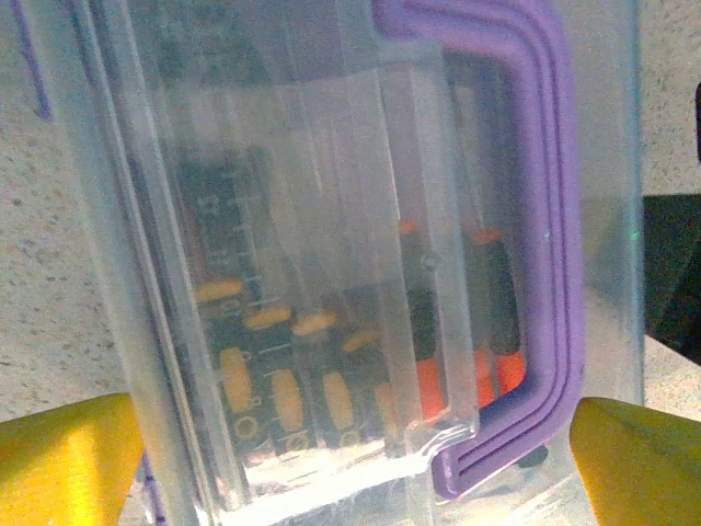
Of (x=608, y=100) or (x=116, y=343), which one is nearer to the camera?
(x=116, y=343)

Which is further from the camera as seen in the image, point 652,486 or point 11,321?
point 11,321

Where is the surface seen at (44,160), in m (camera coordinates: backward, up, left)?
(-0.174, 0.042, 0.126)

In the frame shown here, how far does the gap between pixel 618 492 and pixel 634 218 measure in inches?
4.88

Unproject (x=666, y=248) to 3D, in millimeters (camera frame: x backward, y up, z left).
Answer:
(-163, 6, -122)

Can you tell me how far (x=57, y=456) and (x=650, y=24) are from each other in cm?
37.0

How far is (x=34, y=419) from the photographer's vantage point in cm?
7.6

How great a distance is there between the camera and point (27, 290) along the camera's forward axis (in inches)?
7.02

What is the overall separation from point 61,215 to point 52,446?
0.142 metres

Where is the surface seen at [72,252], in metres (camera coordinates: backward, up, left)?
(-0.182, 0.004, 0.120)

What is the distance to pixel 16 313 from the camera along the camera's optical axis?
0.585ft

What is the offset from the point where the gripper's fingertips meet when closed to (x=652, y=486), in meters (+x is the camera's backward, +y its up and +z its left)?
(0.024, -0.002, -0.048)

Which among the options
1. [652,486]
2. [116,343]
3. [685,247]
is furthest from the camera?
[116,343]

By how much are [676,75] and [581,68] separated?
0.297ft

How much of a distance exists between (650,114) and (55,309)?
36.7cm

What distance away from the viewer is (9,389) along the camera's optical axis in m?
0.181

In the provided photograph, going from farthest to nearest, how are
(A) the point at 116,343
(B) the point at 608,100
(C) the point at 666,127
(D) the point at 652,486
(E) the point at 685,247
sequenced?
(C) the point at 666,127, (B) the point at 608,100, (A) the point at 116,343, (E) the point at 685,247, (D) the point at 652,486

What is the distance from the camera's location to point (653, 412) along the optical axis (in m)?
0.079

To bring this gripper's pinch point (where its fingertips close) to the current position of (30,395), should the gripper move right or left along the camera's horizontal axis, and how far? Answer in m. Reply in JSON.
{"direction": "left", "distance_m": 0.141}

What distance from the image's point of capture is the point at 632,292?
0.547 ft

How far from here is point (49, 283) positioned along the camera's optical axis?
181mm

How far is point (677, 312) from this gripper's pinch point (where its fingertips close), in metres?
0.146

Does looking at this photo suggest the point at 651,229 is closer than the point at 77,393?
Yes

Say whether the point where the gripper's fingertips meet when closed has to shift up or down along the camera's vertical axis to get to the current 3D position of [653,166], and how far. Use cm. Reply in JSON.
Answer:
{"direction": "up", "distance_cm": 10.1}

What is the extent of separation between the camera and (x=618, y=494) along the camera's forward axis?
0.078 m

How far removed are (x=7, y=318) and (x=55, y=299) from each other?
0.019 meters

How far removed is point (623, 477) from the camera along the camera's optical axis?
7.6 cm
